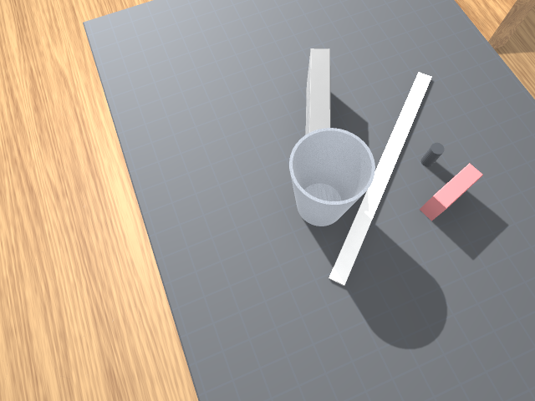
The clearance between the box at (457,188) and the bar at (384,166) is 4.3 cm.
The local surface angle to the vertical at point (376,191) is 90°.
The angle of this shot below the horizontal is 69°.
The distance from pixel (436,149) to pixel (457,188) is 5.3 cm.
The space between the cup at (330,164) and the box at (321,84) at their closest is 1.5 cm.
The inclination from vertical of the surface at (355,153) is 7°.
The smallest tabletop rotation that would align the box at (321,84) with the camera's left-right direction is 87°.
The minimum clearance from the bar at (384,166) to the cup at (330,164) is 1.4 cm.
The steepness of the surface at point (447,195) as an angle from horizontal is 0°.
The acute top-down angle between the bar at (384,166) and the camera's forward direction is 30°.
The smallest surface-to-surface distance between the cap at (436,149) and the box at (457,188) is 2.7 cm.
